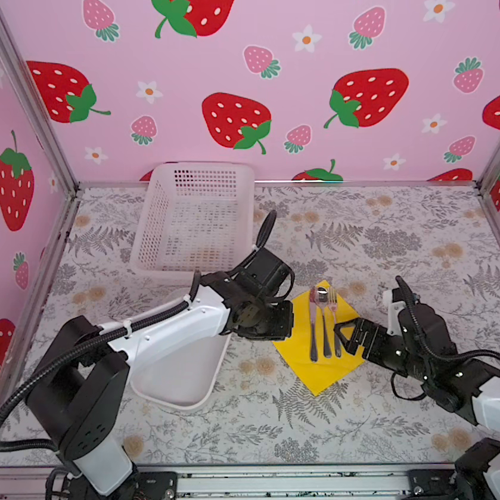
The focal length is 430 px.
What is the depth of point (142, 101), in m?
1.08
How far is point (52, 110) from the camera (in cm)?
109.0
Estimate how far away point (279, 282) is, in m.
0.71
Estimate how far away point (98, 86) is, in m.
1.04
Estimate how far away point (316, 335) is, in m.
0.95
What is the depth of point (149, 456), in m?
0.80
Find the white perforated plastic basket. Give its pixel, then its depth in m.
(193, 215), 1.170 m
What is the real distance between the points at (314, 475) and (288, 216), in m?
0.62
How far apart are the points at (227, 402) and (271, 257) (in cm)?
35.7
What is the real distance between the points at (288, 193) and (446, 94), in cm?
46.9
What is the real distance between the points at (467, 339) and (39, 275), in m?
1.03
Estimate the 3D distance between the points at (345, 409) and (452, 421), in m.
0.20
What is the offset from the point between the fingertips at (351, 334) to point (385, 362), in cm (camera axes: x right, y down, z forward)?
3.6, 2.2, -10.7
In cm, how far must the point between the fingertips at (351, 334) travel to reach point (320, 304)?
13.3
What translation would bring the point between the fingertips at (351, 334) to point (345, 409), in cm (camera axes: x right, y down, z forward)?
-1.4, 14.3, -1.0
